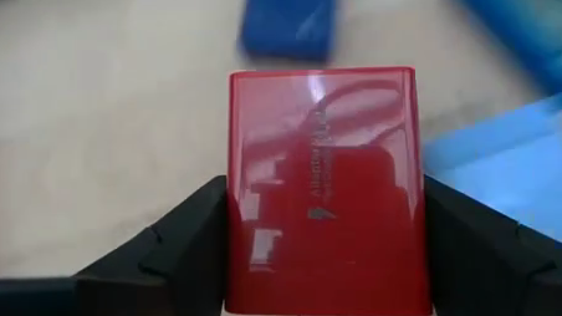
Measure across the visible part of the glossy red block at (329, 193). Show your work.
Actual span ≈ 4.3 cm
Endpoints: (228, 197), (423, 191)
Apparent span = √((423 - 228)² + (197 - 191)²) = 195 px
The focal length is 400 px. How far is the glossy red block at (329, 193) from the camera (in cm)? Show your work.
Depth = focal length · actual span / apparent span = 400 · 4.3 / 195 = 8.8 cm
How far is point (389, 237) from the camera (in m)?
0.086
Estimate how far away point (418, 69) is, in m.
0.166
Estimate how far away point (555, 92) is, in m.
0.153
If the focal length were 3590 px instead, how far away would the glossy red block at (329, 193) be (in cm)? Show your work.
Depth = focal length · actual span / apparent span = 3590 · 4.3 / 195 = 79.2 cm
